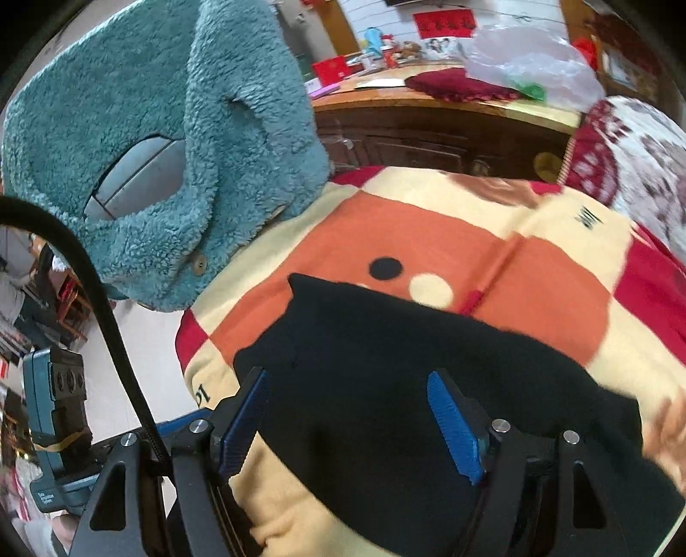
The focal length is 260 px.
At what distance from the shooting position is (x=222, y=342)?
256mm

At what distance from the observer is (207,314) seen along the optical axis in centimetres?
28.1

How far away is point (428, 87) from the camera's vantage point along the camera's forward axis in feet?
1.66

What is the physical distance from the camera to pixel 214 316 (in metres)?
0.28

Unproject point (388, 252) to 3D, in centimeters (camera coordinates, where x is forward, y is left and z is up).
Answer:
(24.5, -4.1, 4.9)

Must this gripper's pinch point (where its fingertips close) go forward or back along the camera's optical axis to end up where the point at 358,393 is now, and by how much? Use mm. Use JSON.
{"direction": "forward", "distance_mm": 21}

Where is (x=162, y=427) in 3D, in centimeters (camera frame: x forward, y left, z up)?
(16.1, 14.9, -10.1)

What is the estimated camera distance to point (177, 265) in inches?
10.35

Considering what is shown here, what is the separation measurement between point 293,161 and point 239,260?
5.40 inches

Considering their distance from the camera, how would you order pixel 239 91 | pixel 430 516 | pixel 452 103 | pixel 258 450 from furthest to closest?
pixel 452 103 → pixel 239 91 → pixel 258 450 → pixel 430 516

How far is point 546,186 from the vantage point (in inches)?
8.86

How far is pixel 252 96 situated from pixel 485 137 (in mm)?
541

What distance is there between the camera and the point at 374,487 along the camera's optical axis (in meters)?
0.12

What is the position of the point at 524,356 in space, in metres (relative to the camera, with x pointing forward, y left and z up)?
(0.119, -0.098, -0.029)

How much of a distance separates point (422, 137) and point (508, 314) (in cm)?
68.7

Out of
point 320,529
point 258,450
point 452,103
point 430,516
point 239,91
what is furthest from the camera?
point 452,103

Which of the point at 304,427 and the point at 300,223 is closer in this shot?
the point at 304,427

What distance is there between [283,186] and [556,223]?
0.29 metres

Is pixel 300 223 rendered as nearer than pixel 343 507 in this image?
No

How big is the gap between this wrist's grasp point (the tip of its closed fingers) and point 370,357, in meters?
0.04

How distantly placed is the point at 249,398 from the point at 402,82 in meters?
0.97

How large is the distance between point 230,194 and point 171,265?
108mm

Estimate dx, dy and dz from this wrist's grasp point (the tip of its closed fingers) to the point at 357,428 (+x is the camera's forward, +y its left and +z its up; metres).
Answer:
(0.009, -0.006, -0.034)

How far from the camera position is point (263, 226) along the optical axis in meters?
0.32

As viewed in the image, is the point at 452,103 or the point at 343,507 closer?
the point at 343,507

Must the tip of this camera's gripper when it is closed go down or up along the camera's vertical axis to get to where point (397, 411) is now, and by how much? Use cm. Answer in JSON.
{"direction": "down", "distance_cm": 2.4}

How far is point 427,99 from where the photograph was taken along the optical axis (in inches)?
19.20
